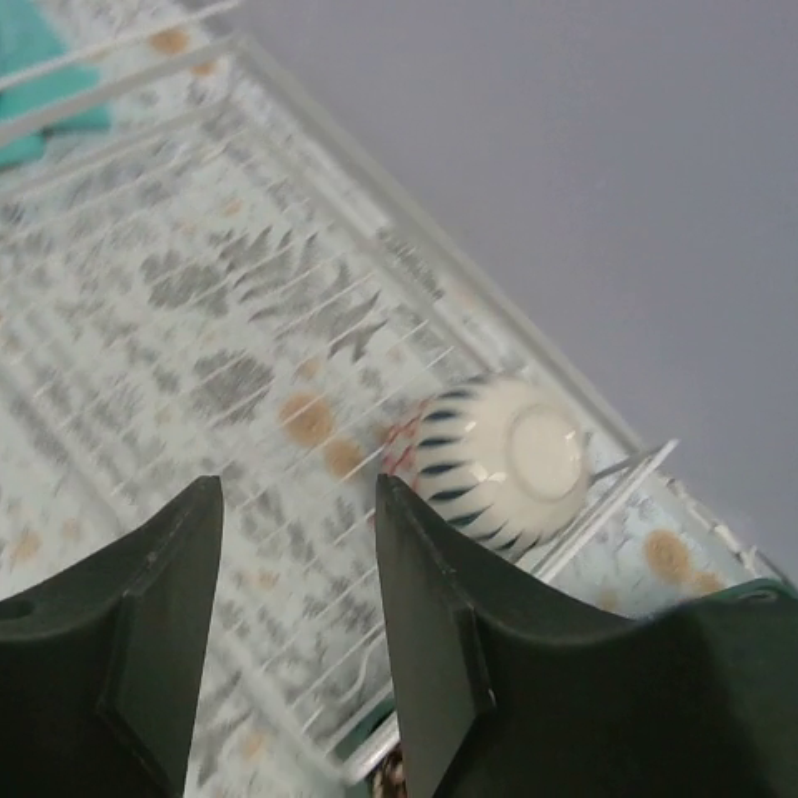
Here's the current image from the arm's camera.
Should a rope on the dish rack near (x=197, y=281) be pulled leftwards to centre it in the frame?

No

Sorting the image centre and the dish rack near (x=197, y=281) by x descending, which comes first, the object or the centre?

The centre

